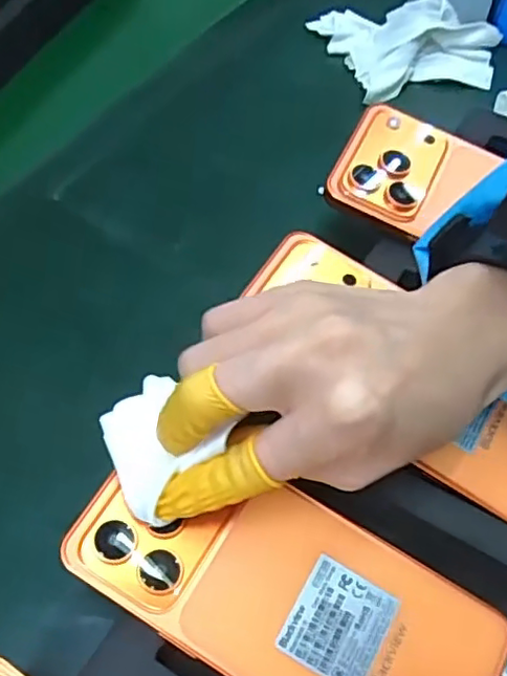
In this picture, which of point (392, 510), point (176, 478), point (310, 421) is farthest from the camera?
point (392, 510)

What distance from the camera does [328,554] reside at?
0.789 ft

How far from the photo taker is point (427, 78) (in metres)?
0.462

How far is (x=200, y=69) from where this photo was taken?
0.455 meters

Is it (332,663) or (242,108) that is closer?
(332,663)

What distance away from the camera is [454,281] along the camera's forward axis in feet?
0.847

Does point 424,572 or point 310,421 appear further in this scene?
point 424,572

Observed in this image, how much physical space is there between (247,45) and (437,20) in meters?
0.126

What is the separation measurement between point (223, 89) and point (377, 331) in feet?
0.956

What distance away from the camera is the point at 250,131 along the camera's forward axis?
43.9 cm

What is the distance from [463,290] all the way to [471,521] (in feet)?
0.297

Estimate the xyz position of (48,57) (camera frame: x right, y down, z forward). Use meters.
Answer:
(-0.164, -0.220, 0.523)

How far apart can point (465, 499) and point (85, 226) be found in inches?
10.19

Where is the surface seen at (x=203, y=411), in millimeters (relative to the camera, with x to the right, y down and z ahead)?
(-16, 24, 201)

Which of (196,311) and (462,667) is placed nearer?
(462,667)

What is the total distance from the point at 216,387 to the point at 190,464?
3.9cm

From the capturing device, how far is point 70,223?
1.251 ft

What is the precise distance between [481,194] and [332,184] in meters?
0.080

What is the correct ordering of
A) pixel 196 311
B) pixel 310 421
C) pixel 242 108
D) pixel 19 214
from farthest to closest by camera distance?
pixel 242 108, pixel 19 214, pixel 196 311, pixel 310 421

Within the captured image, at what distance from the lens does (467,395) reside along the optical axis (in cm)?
22.8

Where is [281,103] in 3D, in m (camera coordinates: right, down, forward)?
(0.017, -0.156, 0.455)

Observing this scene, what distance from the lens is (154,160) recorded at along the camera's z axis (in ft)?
1.329

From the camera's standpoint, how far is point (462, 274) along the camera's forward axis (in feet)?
0.846
